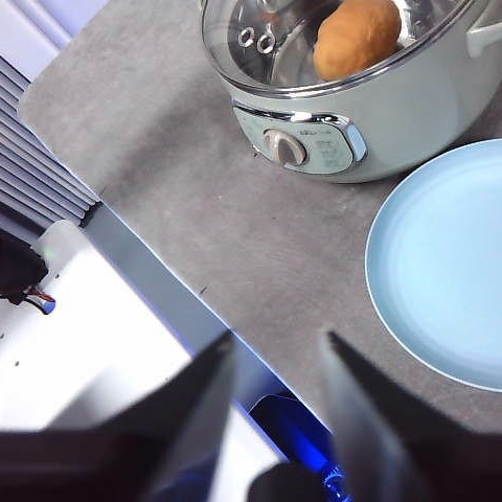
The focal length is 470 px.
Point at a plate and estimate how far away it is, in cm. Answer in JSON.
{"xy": [485, 246], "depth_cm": 37.0}
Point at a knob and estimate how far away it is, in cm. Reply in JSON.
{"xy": [286, 149], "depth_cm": 38.3}
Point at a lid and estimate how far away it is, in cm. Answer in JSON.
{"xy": [257, 41], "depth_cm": 45.6}
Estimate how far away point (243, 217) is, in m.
0.483
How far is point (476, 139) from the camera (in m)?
0.419
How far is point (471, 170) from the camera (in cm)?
39.5
